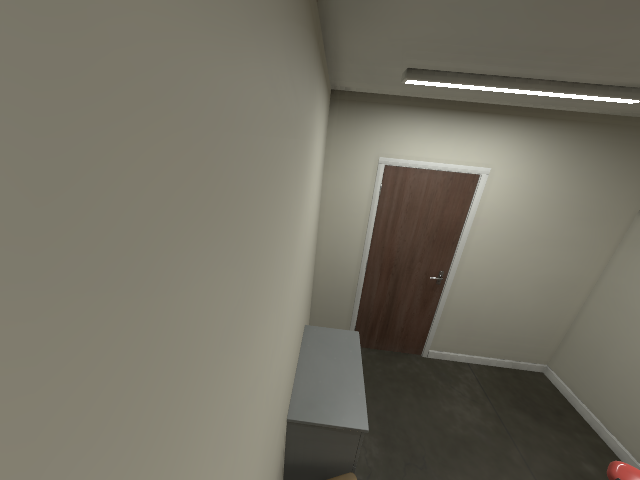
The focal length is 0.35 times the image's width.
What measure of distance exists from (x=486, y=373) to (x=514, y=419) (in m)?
0.47

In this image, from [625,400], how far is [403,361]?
1697 millimetres

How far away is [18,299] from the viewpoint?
9.3 centimetres

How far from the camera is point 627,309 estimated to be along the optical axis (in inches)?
79.52

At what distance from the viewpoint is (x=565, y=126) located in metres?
1.84

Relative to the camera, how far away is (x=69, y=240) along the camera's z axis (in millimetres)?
109

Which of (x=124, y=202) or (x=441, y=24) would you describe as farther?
(x=441, y=24)

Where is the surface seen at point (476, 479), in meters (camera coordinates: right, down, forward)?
(1.115, 1.706, 1.740)

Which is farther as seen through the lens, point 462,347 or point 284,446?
point 462,347

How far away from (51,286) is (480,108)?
240.4 cm

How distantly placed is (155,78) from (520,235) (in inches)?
108.60

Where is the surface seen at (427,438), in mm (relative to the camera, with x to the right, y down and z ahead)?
(862, 1592, 1960)

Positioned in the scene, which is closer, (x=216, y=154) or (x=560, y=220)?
(x=216, y=154)

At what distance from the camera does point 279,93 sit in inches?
16.81

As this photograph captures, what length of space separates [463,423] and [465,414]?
0.327 feet

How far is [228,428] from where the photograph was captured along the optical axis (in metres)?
0.36

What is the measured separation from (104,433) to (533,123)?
2.63 metres

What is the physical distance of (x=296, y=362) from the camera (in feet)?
4.98

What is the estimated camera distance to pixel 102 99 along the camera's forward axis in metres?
0.12

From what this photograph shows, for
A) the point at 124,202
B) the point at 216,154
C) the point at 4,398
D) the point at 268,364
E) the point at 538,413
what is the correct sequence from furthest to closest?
the point at 538,413, the point at 268,364, the point at 216,154, the point at 124,202, the point at 4,398

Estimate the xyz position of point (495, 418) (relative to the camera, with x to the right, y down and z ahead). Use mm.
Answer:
(1553, 1579, 2162)

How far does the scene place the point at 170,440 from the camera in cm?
20.8

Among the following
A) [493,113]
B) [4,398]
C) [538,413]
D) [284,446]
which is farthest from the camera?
[538,413]
